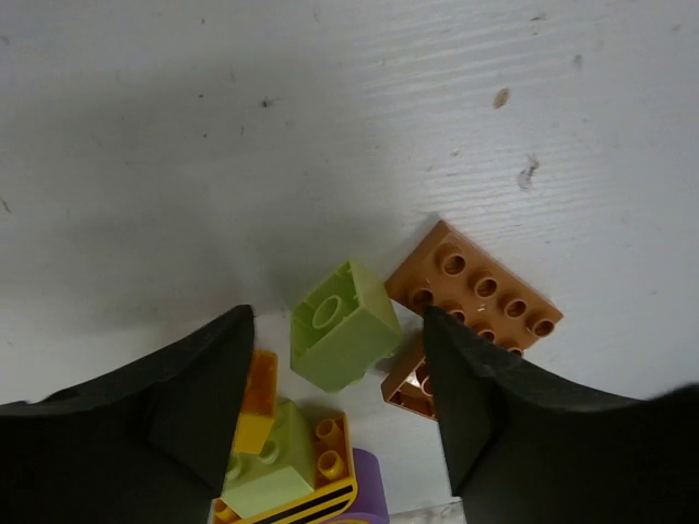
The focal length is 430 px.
Between the spot at x=332, y=210 and the spot at x=368, y=432, the one that comes first in depth is the spot at x=332, y=210.
From the spot at x=368, y=432 to the spot at x=355, y=453 it is 1.2 centimeters.
The spot at x=355, y=453 has a depth from the camera of 19.6 centimeters.
The distance from the camera to the spot at x=33, y=280 is 14.0 centimeters.
The camera is separated from the spot at x=510, y=98 by 12.9 centimeters.
